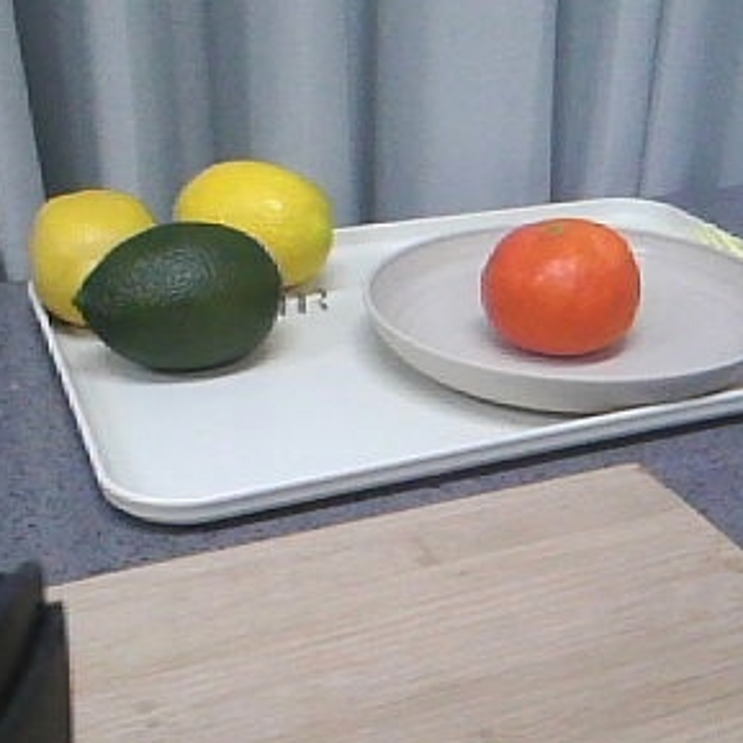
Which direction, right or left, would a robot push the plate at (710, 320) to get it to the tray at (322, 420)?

left

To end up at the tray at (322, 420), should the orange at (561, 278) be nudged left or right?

left

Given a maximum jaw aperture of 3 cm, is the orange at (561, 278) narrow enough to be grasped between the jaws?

no

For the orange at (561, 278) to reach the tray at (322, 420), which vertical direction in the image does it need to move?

down

